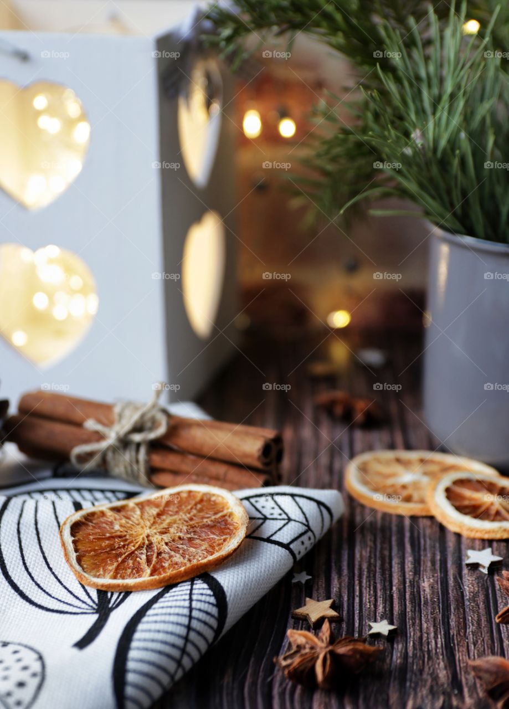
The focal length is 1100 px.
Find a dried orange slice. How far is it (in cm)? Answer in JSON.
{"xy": [154, 537], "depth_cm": 30.4}
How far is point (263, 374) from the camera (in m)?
0.45
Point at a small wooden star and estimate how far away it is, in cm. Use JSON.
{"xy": [315, 611], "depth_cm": 29.8}
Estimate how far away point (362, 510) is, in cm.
34.6
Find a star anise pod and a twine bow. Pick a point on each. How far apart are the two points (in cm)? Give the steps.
Star anise pod: at (324, 658), depth ≈ 27.7 cm
Twine bow: at (124, 440), depth ≈ 35.0 cm
Gap in the image plane ≈ 7.7 cm
Depth gap = 35.0 - 27.7 = 7.3 cm
Total distance = √(gap in the image plane² + depth gap²) = √(7.7² + 7.3²) = 10.6 cm
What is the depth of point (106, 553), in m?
0.30
